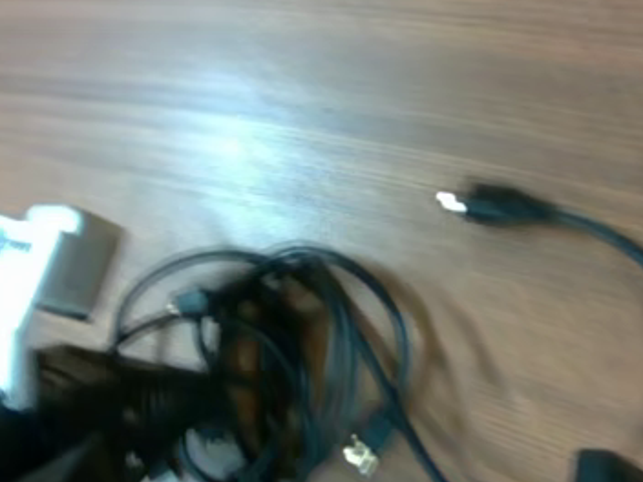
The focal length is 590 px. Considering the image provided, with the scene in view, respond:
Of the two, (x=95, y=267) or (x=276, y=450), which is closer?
(x=95, y=267)

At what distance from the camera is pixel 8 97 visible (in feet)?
1.394

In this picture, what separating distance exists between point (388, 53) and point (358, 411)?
0.606ft

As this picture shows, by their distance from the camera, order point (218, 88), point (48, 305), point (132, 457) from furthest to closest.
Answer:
point (218, 88) > point (132, 457) > point (48, 305)

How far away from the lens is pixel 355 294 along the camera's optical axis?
0.991 feet

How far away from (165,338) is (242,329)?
6.3 centimetres

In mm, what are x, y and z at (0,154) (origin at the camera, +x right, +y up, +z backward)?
(-222, 60, -422)

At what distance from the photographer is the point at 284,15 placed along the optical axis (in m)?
0.340

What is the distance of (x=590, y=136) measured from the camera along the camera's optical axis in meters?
0.265

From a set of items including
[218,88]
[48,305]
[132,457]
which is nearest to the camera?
[48,305]

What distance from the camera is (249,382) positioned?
1.016 ft

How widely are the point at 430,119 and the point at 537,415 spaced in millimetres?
151

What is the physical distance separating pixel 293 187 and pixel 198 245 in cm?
6.7

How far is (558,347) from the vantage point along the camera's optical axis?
0.260m

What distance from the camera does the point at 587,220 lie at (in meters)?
0.260

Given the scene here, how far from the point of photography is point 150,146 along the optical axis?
36.8 centimetres

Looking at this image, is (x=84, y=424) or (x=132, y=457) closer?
(x=84, y=424)

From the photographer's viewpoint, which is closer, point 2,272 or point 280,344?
point 2,272

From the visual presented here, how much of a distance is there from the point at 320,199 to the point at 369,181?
0.029 metres

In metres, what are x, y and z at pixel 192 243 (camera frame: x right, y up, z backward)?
(-0.074, -0.002, -0.347)

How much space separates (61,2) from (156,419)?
0.995 feet

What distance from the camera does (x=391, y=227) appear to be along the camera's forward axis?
29.9cm

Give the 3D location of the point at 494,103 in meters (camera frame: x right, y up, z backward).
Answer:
(0.084, 0.067, -0.285)
